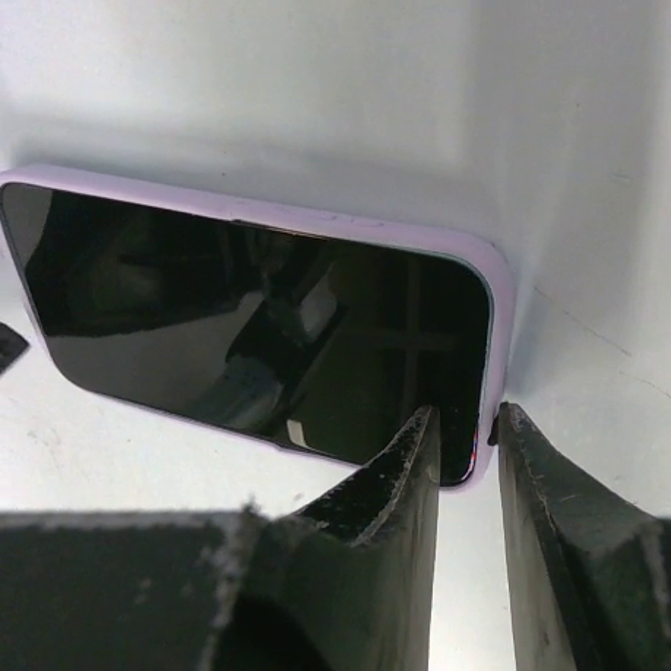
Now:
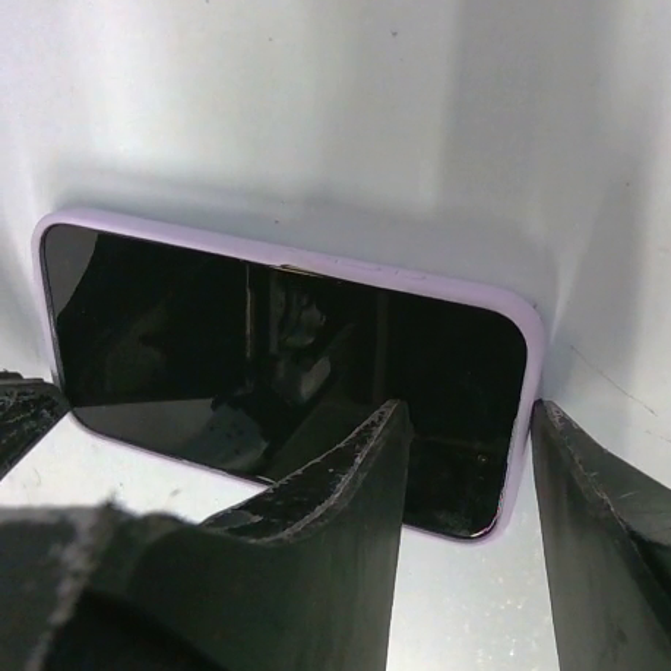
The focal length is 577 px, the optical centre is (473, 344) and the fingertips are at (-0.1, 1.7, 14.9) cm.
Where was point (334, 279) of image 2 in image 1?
[287, 232]
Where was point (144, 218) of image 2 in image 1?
[99, 172]
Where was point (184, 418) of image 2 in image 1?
[192, 366]
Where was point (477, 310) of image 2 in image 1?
[436, 259]
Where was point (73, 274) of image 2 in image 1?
[33, 233]
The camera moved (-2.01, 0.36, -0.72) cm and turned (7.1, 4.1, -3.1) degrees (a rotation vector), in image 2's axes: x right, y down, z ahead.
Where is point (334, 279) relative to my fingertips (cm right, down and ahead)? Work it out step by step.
Match in image 1: (287, 232)
Lens distortion: small
Corrected for the turn = (287, 232) rotated by (-7.1, -4.1, 3.1) degrees = (248, 292)
Parallax in x = 248 − 334 = -86 px
Pixels from centre = 248 − 473 = -225 px
Depth = (focal length × move right − pixels from centre × move ahead) / parallax = (577 × (-2.01) − (-225) × (-0.72)) / (-86) = (-1159.77 − 162) / (-86) = -1321.77 / (-86) = 15.4 cm
Right of the camera = (x − centre x) × depth / focal length = (334 − 473) × 15.4 / 577 = -3.7 cm
Down from the camera = (y − centre y) × depth / focal length = (279 − 344) × 15.4 / 577 = -1.7 cm
From the fingertips = (right, down, depth) − fingertips = (-3.7, -1.7, 15.4) − (-0.1, 1.7, 14.9) = (-3.6, -3.4, 0.5) cm
Between the fingers? no
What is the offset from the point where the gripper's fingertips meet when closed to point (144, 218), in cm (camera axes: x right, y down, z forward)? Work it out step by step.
Match in image 1: (99, 172)
Lens distortion: small
Corrected for the turn = (99, 172) rotated by (-7.1, -4.1, 3.1) degrees = (59, 220)
Parallax in x = 59 − 144 = -85 px
Pixels from centre = 59 − 473 = -414 px
Depth = (focal length × move right − pixels from centre × move ahead) / parallax = (577 × (-2.01) − (-414) × (-0.72)) / (-85) = (-1159.77 − 298.08) / (-85) = -1457.85 / (-85) = 17.2 cm
Right of the camera = (x − centre x) × depth / focal length = (144 − 473) × 17.2 / 577 = -9.8 cm
Down from the camera = (y − centre y) × depth / focal length = (218 − 344) × 17.2 / 577 = -3.8 cm
From the fingertips = (right, down, depth) − fingertips = (-9.8, -3.8, 17.2) − (-0.1, 1.7, 14.9) = (-9.7, -5.5, 2.3) cm
Between the fingers? no
